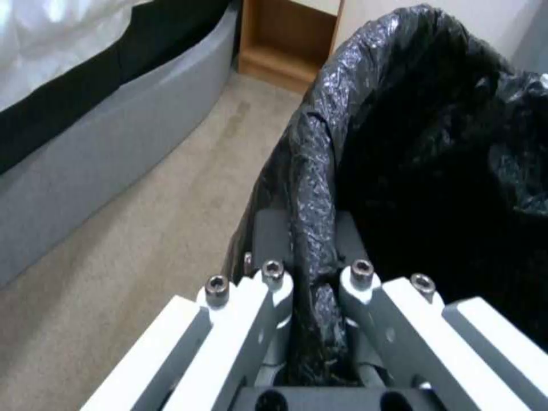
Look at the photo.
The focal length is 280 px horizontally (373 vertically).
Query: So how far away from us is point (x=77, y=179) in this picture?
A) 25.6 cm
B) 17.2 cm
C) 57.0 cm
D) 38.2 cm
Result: C) 57.0 cm
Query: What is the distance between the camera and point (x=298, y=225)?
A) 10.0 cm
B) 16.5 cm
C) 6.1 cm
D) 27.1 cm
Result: A) 10.0 cm
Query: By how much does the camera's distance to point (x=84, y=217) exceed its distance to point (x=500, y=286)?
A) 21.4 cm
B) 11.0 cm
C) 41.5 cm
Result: C) 41.5 cm
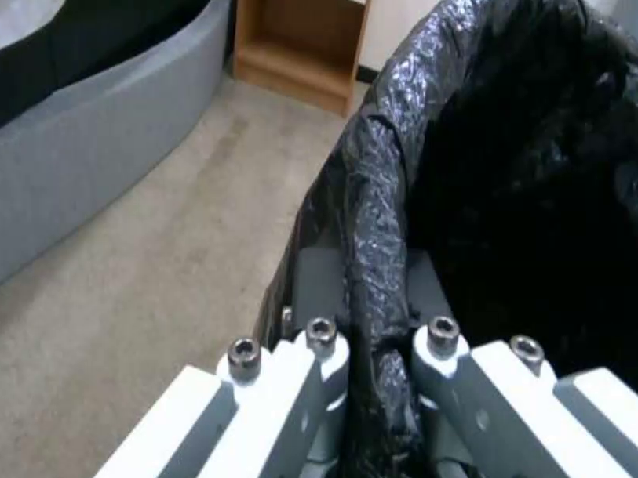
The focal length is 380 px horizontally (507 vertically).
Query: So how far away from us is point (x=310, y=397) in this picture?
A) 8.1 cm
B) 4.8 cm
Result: A) 8.1 cm
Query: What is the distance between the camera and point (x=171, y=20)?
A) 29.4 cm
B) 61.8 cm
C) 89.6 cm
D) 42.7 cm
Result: C) 89.6 cm
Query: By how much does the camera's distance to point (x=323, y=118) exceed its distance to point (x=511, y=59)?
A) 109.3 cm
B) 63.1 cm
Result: A) 109.3 cm
